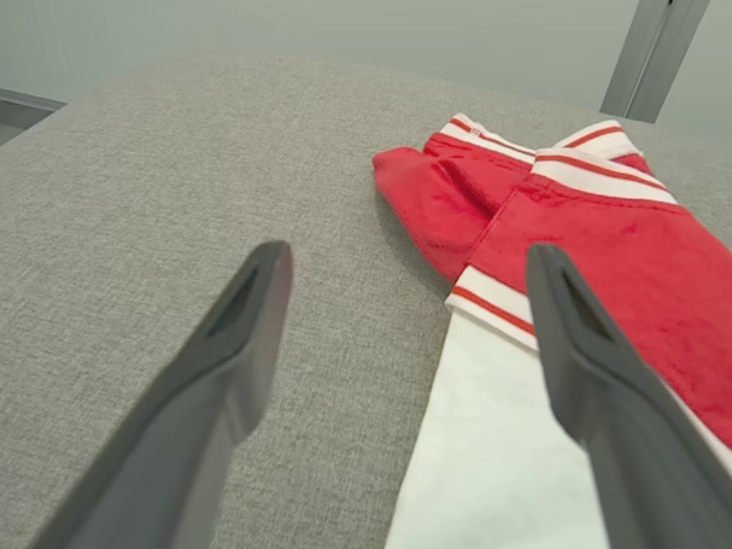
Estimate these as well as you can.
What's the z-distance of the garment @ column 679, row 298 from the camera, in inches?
about 8.5in
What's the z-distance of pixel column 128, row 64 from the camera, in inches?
about 33.9in
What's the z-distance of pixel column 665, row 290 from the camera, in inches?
about 8.6in
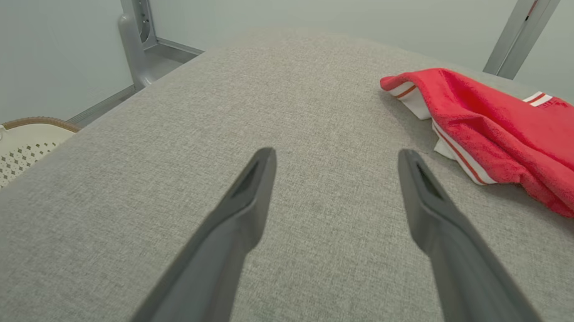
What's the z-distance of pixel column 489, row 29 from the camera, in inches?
about 23.5in
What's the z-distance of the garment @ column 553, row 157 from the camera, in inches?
about 8.0in
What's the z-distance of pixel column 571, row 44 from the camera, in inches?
about 21.4in
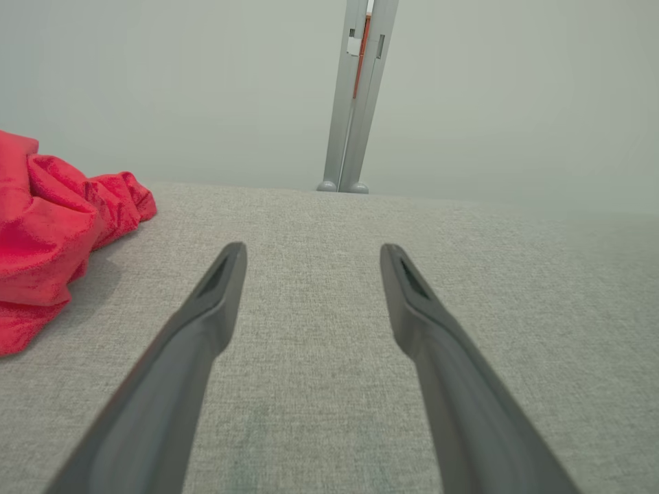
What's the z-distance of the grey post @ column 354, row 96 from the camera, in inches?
about 22.8in
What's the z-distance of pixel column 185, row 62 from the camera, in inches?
about 20.1in
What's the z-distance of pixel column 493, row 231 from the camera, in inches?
about 12.5in
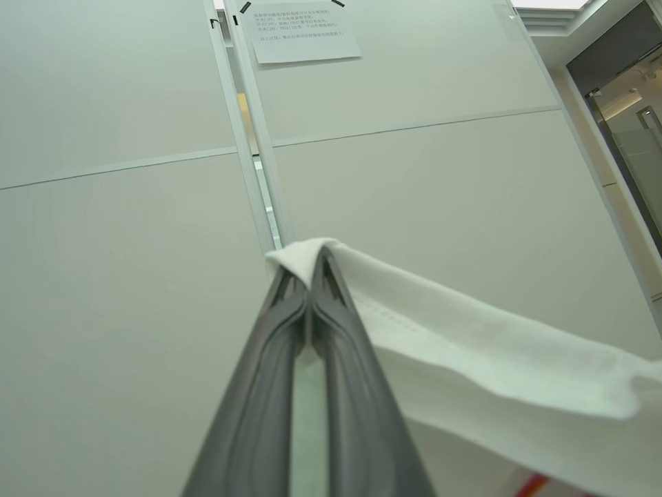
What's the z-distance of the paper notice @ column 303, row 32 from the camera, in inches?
about 35.7in
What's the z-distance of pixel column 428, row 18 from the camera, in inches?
about 40.8in
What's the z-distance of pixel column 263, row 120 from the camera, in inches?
about 32.4in
